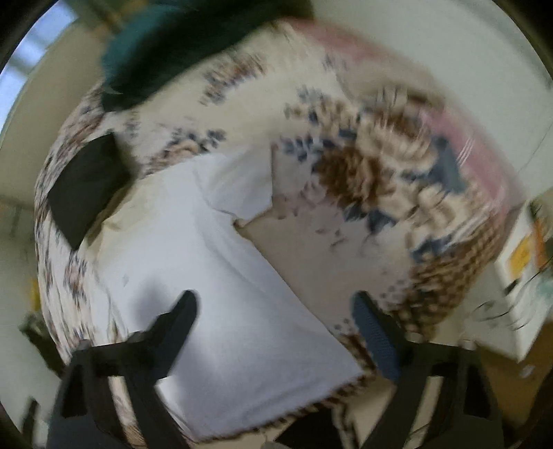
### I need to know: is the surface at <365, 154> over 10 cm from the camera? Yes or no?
yes

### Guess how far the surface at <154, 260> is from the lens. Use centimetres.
approximately 34.9 cm

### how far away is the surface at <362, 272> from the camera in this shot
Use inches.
approximately 11.1 in

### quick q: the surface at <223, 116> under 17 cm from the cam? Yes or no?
no

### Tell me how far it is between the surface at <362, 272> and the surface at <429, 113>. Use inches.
approximately 13.8 in

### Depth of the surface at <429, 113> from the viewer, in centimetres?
approximately 28.7 cm

